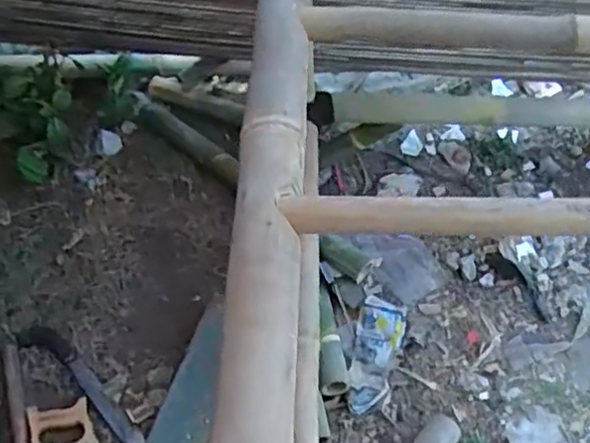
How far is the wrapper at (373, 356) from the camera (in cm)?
151.7
